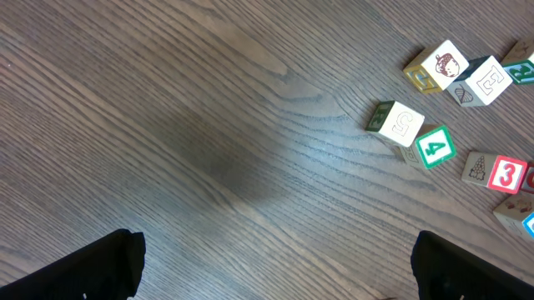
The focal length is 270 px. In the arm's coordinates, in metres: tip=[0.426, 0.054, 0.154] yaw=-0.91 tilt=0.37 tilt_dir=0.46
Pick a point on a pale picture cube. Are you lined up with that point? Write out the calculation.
Pale picture cube: pixel (481, 83)
Spot straight below the gripper: (253, 171)
Offset right in the image ~ 0.190 m
Offset up in the image ~ 0.080 m
Image right, in the arm's axes = (cos(yaw), sin(yaw)) = (cos(-0.91), sin(-0.91)) = (0.614, -0.790)
Image up, in the arm's axes = (-sin(yaw), cos(yaw)) = (0.790, 0.614)
Move = offset right * image right + offset up * image up = 0.190 * (0.614, -0.790) + 0.080 * (0.790, 0.614) = (0.180, -0.101) m
New position = tip + move = (0.426, 0.054) + (0.180, -0.101) = (0.606, -0.047) m
Distance to move = sqrt(0.180**2 + (-0.101)**2) = 0.206 m
Lined up (within 0.02 m)? 0.206 >= 0.02, so no
